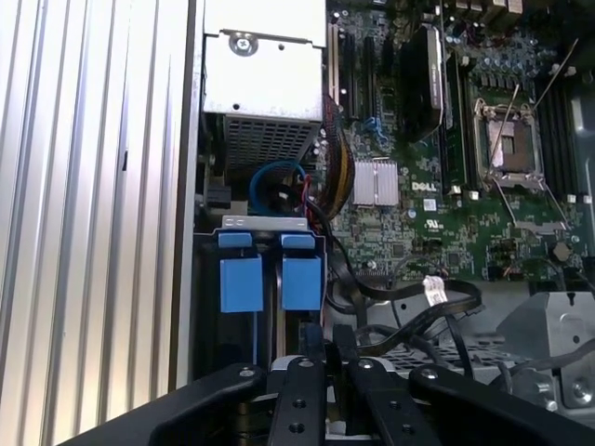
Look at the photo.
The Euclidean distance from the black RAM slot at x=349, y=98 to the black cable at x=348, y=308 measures 20 centimetres.
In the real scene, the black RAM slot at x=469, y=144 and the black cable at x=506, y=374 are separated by 24 centimetres, point to point.
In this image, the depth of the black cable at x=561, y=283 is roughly 37 centimetres.
